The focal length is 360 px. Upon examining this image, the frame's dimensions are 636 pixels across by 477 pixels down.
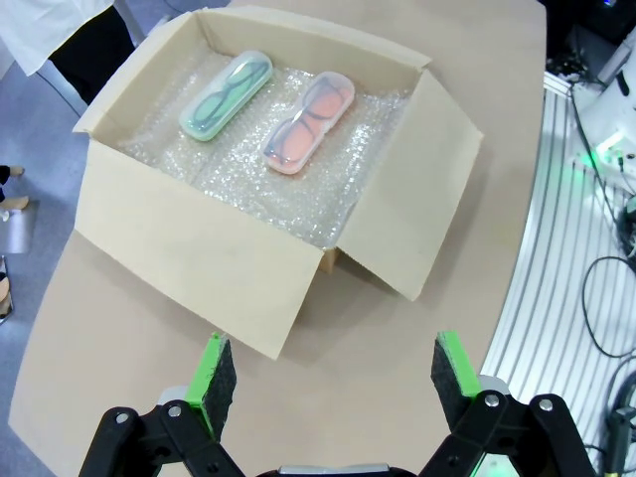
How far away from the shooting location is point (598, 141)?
1.934 feet

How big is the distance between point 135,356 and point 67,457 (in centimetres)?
22.3

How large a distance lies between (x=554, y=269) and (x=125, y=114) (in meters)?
0.74

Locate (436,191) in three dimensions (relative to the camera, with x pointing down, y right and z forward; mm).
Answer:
(-58, 132, 382)

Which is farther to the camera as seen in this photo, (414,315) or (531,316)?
(531,316)

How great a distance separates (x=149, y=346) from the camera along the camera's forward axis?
411 mm

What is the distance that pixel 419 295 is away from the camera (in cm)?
41.3

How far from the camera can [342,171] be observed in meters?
0.45

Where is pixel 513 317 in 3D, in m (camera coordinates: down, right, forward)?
(0.123, 0.327, 0.533)

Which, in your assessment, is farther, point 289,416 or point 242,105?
point 242,105

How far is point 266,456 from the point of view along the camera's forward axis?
0.37m

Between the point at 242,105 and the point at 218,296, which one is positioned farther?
the point at 242,105

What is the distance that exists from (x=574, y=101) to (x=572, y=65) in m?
1.20

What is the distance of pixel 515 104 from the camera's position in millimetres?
480

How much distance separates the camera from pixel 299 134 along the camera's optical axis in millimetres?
456

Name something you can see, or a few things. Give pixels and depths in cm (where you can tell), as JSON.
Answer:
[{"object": "pink glasses case", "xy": [309, 121]}, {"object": "brown table", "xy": [378, 339], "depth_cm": 40.2}, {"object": "open cardboard box", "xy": [190, 249], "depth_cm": 36.7}, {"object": "mint-green glasses case", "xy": [227, 96]}]

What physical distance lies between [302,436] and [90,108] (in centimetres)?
52.7

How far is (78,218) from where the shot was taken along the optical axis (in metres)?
0.42
